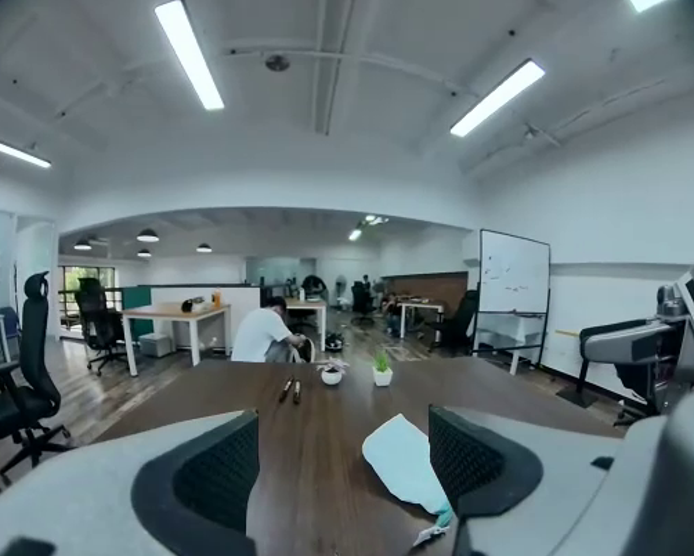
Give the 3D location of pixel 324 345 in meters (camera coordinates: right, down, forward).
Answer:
(-0.337, 0.986, 2.955)

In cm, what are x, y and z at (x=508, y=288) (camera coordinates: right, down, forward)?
(178.2, 6.8, 199.7)

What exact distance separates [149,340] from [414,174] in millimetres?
4623

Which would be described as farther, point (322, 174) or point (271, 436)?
point (322, 174)

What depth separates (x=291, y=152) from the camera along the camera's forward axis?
2840mm

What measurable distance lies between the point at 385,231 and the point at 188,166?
4.396m

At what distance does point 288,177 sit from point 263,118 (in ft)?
3.656

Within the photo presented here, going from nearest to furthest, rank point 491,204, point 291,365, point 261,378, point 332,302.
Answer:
point 261,378, point 291,365, point 491,204, point 332,302

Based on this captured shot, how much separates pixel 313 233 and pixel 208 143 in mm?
2973

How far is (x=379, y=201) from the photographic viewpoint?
3048 mm

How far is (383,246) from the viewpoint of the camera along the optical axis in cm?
544.9

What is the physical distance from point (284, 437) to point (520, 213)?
12.142ft

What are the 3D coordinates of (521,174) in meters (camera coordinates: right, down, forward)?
(2.558, -1.608, 2.470)

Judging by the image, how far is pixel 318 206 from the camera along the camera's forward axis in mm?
2881

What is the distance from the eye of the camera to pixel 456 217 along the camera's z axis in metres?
3.258

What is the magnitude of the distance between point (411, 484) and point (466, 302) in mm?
3483

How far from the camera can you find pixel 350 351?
2.992 m

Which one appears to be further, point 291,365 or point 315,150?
point 315,150

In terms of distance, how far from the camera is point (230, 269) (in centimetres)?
463.0

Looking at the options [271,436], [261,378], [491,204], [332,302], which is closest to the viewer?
[271,436]

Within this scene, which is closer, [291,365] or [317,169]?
[291,365]

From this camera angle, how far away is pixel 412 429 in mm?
318

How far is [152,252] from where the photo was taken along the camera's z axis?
13.471 ft
